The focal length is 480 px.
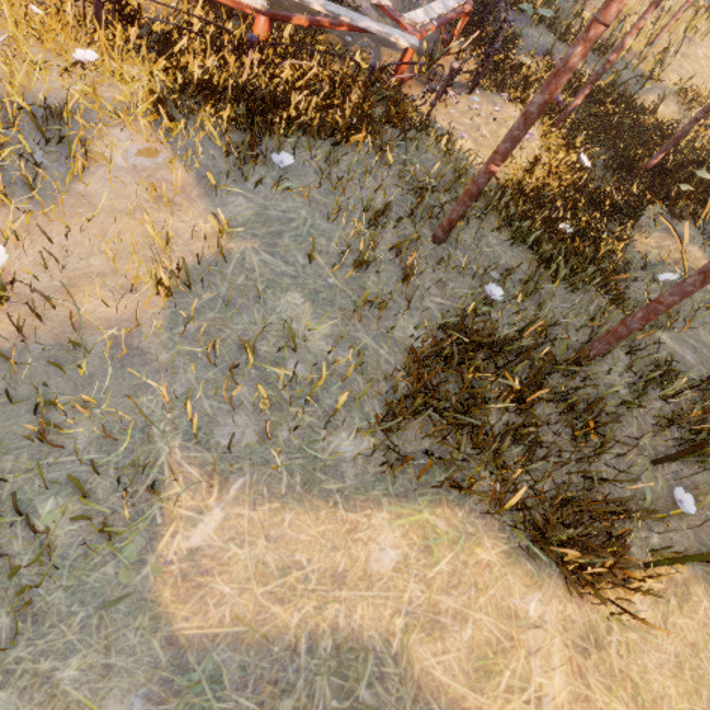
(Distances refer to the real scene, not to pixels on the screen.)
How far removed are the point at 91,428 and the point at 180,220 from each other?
2.45 m

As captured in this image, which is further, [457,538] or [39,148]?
[39,148]

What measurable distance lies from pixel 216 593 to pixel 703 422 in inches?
232

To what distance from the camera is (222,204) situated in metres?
5.27

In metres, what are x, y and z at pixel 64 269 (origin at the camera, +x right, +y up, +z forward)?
(-2.75, 0.81, 4.33)

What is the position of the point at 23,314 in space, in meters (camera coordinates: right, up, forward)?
(-2.81, 0.34, 3.84)

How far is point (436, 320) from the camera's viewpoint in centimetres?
519

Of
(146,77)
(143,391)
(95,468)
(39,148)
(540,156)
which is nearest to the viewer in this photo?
(95,468)

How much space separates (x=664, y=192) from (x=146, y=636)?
11.0 m

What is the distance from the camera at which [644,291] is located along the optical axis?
27.4 feet

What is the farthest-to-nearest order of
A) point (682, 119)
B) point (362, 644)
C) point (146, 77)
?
point (682, 119), point (146, 77), point (362, 644)

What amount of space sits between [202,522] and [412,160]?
576 centimetres

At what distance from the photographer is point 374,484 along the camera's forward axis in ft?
13.0

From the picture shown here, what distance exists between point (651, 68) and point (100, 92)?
17940mm

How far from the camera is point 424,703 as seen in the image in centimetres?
324

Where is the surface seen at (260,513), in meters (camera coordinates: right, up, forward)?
(-0.72, -1.19, 3.53)

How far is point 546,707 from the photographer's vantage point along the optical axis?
3.55 metres

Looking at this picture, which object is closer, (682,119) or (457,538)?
(457,538)

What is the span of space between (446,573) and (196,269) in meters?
3.53

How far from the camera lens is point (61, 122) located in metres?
5.17

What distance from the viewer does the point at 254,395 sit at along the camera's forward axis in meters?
4.04

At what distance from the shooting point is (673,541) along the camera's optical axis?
4.89m

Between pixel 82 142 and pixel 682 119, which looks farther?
pixel 682 119
